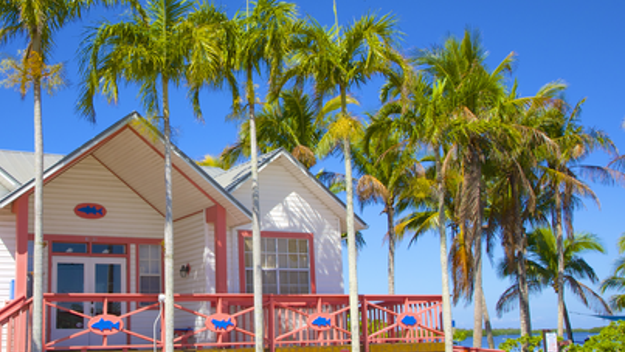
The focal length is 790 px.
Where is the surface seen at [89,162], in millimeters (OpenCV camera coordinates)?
(-5072, -312, 17570)

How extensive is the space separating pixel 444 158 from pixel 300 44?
232 inches

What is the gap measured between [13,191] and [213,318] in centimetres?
476

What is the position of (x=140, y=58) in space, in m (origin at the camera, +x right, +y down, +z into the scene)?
(-2.99, -2.05, 13.48)

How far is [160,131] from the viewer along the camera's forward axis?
48.5 ft

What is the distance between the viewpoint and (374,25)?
50.9 feet

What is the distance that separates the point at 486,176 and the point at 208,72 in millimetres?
16109

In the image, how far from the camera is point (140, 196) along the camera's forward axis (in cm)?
1809

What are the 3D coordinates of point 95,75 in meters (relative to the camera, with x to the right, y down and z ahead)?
(-3.92, -1.82, 13.93)

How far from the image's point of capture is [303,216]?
20143 millimetres

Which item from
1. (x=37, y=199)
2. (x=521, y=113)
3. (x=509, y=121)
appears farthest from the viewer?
(x=521, y=113)

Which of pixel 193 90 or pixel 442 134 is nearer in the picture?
pixel 193 90

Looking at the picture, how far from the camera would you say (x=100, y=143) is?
15.7m

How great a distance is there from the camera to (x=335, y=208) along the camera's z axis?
20646 millimetres

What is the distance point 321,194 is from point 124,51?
8224 mm

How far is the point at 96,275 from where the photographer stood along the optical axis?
17327 millimetres

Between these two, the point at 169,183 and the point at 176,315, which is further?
the point at 176,315

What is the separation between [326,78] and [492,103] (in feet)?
20.8

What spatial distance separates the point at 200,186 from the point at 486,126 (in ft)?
21.3

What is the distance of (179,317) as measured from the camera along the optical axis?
17.7 metres

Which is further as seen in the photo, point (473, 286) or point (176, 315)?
point (473, 286)

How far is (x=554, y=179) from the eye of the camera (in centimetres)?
2853

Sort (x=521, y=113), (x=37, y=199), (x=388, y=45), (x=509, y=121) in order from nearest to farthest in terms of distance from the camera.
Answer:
1. (x=37, y=199)
2. (x=388, y=45)
3. (x=509, y=121)
4. (x=521, y=113)
